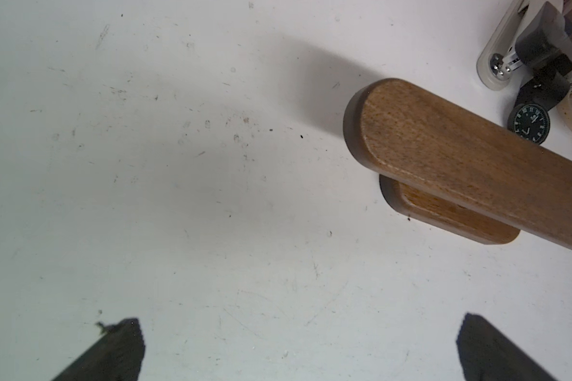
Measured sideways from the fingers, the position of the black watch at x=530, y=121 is 218 mm right.
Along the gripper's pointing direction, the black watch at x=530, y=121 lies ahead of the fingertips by 226 mm.
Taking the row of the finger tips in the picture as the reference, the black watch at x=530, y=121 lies above it.
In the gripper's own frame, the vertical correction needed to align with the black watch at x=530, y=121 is 29 mm down.
